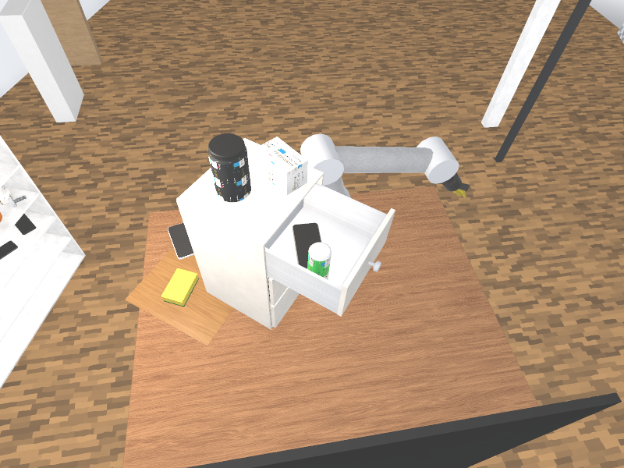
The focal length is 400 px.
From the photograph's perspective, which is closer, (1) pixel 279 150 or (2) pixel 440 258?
(1) pixel 279 150

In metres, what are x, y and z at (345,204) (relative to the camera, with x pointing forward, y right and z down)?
(1.073, 0.090, -0.078)

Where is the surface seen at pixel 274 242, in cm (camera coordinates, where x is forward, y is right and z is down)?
(109.3, -10.3, 2.2)

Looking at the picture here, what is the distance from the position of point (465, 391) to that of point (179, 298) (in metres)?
0.911

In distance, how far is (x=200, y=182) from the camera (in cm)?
102.0

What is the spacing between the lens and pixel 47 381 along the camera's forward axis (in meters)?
2.035

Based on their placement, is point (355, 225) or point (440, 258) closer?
point (355, 225)

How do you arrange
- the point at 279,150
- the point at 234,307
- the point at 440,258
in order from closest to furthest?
the point at 279,150
the point at 234,307
the point at 440,258

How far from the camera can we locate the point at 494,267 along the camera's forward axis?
2572 mm

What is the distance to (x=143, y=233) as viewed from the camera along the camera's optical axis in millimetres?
2621

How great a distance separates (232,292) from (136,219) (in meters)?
1.762

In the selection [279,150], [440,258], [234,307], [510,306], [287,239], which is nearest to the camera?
[279,150]

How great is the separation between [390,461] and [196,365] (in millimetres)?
603

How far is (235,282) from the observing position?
1.147 m

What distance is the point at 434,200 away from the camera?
5.362ft

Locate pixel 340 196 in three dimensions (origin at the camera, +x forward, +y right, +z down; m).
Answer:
(1.061, 0.075, -0.100)

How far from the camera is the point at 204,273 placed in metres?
1.226

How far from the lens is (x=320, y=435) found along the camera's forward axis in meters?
1.089

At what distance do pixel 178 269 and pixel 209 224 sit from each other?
0.444 metres

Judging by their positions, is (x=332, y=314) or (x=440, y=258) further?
(x=440, y=258)

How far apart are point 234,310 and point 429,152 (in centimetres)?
78.9

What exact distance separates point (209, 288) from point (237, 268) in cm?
27.4

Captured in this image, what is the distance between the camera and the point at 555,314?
7.828 feet
